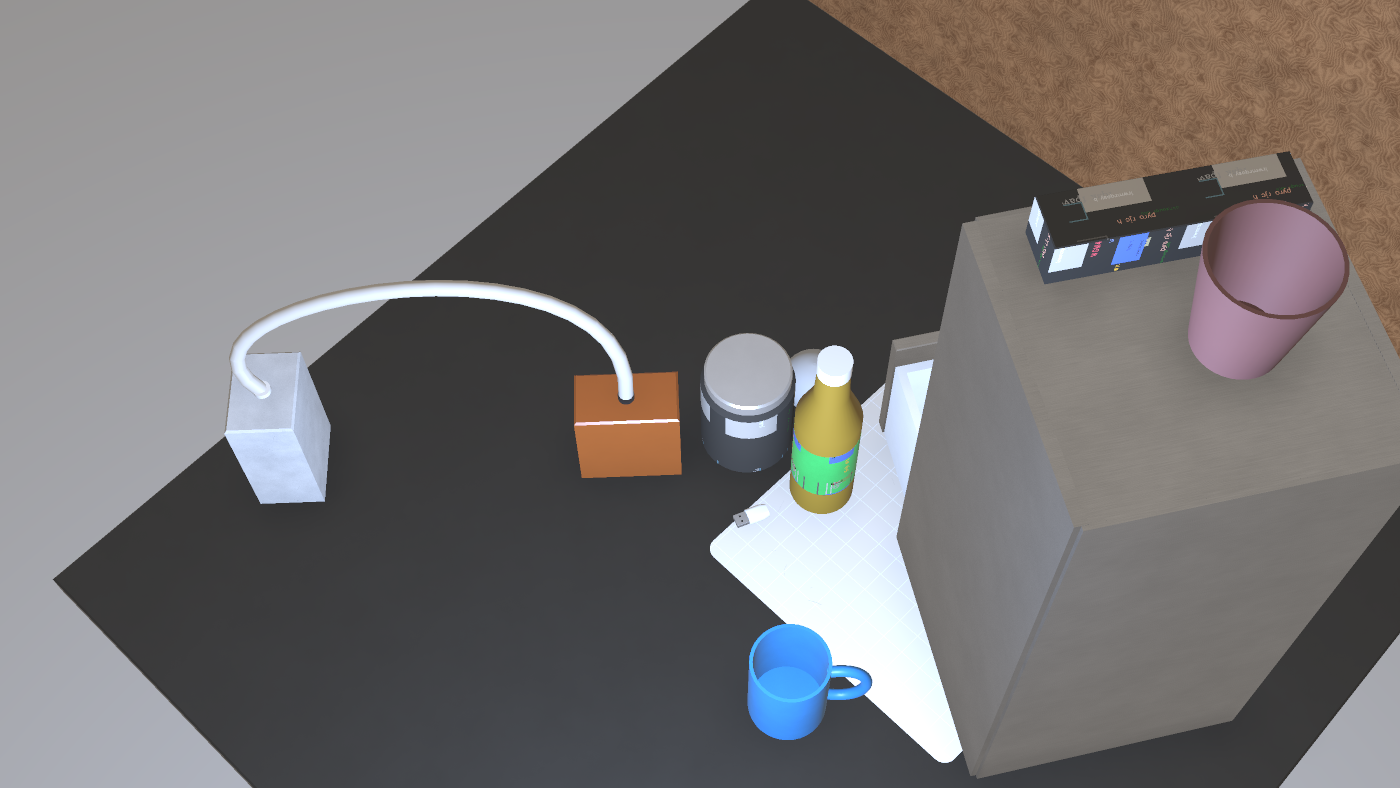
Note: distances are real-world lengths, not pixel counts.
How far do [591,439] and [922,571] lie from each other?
1.052 feet

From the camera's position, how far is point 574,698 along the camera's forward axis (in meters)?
1.547

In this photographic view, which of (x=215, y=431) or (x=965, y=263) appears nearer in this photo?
(x=965, y=263)

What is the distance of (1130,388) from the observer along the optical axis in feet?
3.669

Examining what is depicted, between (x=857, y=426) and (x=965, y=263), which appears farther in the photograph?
(x=857, y=426)

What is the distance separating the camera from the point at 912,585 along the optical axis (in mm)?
1592

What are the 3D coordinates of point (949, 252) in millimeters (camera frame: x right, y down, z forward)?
(255, -144, 1779)

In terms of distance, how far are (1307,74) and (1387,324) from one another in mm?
293

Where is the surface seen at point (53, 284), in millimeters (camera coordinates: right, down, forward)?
(-1037, -176, 2793)

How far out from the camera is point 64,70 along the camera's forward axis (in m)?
3.011

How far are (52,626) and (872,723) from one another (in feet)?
4.769

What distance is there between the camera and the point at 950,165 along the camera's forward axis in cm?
183.3

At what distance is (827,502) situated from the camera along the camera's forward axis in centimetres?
161.2

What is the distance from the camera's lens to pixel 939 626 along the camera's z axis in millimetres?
1512

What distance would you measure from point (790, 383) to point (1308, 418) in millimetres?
550

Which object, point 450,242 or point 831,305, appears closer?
point 831,305

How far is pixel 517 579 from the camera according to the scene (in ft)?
5.263
